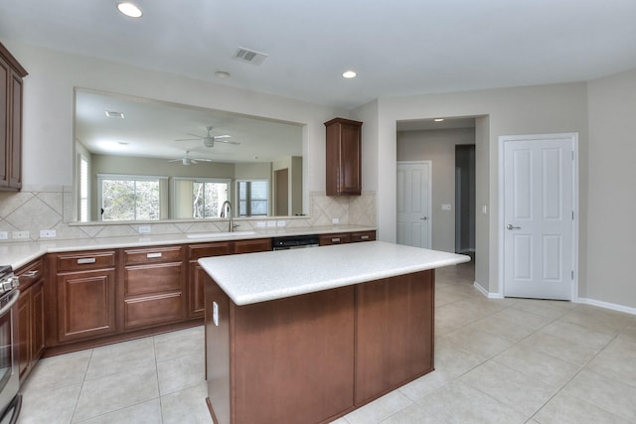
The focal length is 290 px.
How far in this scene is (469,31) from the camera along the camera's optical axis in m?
2.50

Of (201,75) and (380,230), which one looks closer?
(201,75)

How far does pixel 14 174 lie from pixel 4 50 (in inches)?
37.5

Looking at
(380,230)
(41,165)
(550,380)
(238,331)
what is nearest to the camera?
(238,331)

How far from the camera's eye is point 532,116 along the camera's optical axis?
12.1ft

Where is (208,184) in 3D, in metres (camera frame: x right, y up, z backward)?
(-3.39, 0.86, -9.06)

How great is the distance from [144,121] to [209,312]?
181 inches

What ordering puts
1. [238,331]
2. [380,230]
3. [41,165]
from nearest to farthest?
[238,331] → [41,165] → [380,230]

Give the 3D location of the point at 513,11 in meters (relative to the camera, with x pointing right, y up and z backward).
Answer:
(1.49, 1.53, -2.24)

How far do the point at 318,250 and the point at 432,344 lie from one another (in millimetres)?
1058

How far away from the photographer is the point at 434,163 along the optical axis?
600cm

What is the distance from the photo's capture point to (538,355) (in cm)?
235

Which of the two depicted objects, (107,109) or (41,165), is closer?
(41,165)

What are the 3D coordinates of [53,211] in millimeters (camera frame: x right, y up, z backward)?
(-2461, 9, -2730)

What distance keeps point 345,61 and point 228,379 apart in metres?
2.97

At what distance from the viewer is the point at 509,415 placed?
66.5 inches

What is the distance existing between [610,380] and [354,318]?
6.25 feet

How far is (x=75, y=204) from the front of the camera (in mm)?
2883

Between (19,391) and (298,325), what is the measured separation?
192cm

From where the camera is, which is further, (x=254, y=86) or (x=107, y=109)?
(x=107, y=109)

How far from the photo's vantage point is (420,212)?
5.96 meters

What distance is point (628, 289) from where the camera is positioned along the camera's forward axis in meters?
3.27

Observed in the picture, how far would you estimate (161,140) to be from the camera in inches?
251
